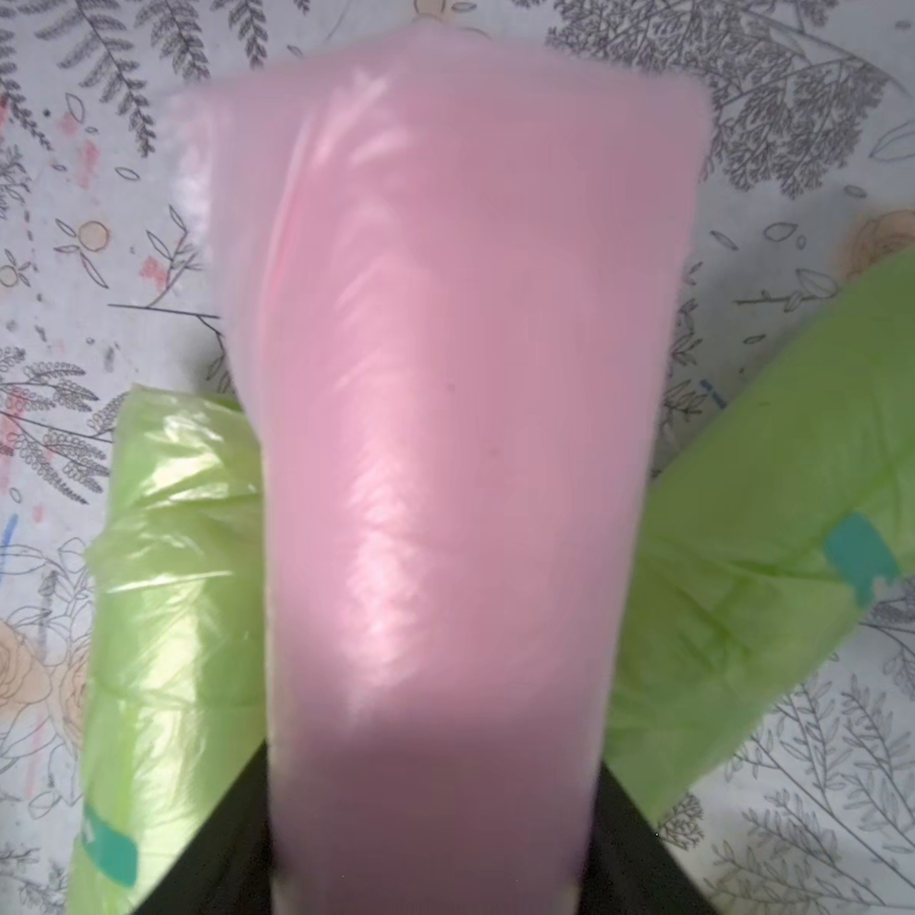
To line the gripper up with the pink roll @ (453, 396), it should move 0.3 centimetres to the right and 6.9 centimetres up.
